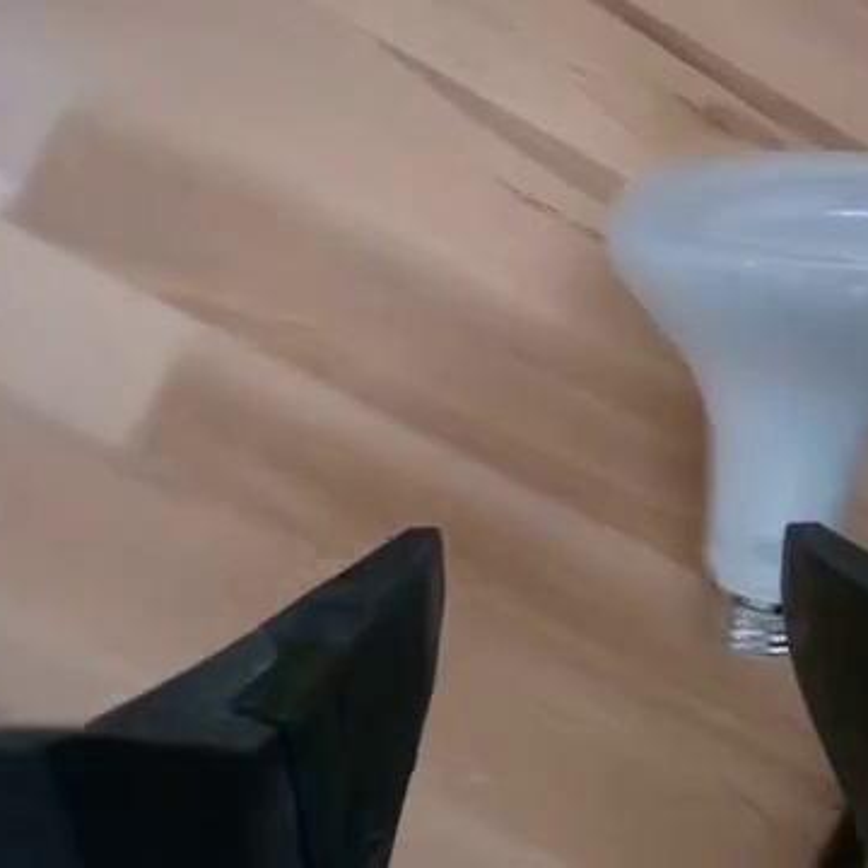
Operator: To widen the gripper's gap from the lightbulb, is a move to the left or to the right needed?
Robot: left
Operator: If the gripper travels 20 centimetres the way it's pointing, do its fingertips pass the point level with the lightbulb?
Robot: yep
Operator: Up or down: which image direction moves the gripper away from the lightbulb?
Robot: down
